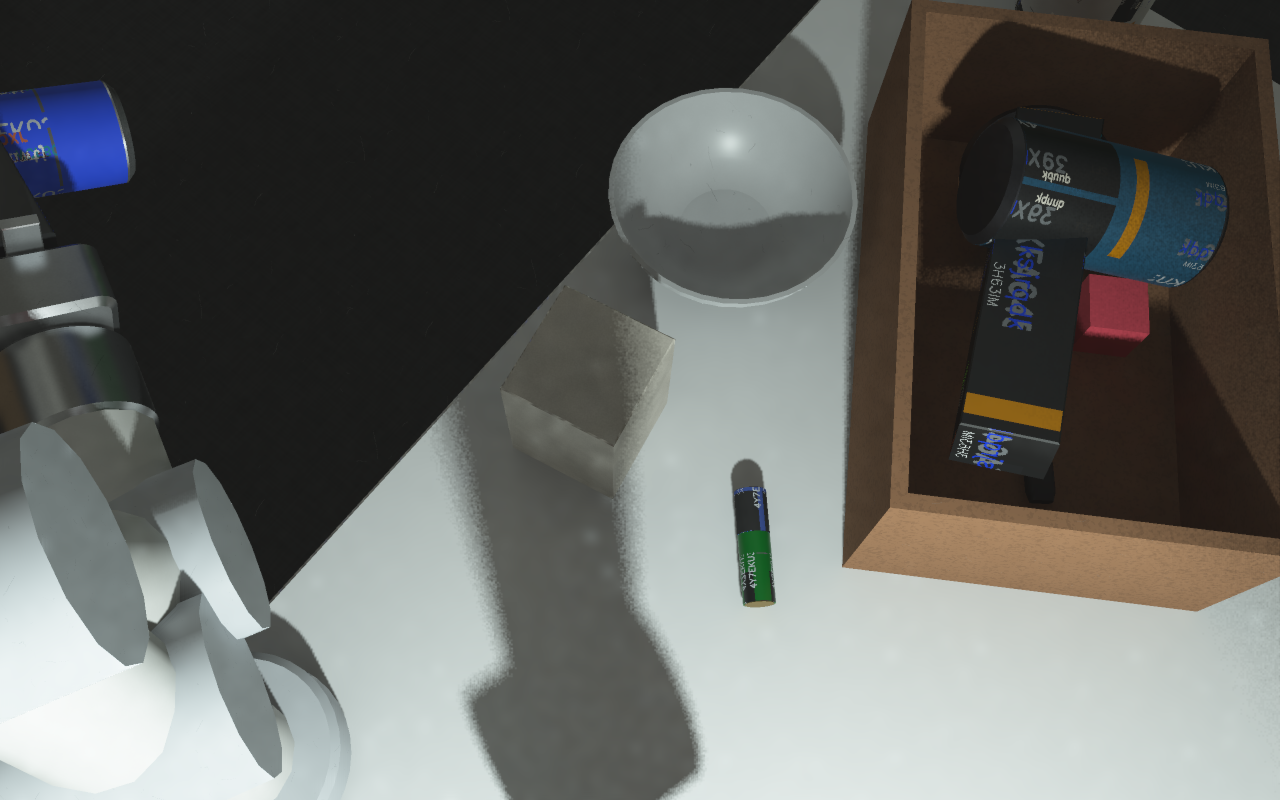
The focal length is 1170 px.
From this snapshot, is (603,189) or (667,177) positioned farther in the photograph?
(603,189)

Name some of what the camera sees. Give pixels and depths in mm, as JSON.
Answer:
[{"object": "box", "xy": [588, 390], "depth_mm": 597}, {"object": "can", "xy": [1094, 201], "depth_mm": 580}]

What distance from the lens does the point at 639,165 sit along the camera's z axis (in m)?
0.721

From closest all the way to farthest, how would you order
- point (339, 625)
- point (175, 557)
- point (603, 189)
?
point (175, 557) → point (339, 625) → point (603, 189)

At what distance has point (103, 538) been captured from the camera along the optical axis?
0.371 meters

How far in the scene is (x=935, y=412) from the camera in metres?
0.694

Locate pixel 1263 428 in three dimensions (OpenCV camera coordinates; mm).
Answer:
(316, 14, 593)

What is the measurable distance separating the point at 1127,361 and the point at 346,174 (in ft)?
3.673

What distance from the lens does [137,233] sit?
1.512 metres

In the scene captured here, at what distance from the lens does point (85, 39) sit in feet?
5.315

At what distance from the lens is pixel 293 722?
1.932ft

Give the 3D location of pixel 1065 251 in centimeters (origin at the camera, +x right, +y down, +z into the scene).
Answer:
(21.3, -7.4, 58.6)

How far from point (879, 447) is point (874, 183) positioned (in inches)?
7.79

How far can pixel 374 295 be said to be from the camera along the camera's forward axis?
1.488 m

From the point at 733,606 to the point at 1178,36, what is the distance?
404 millimetres

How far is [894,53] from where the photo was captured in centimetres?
69.8

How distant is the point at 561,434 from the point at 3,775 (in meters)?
0.293

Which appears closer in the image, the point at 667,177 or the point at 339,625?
the point at 339,625
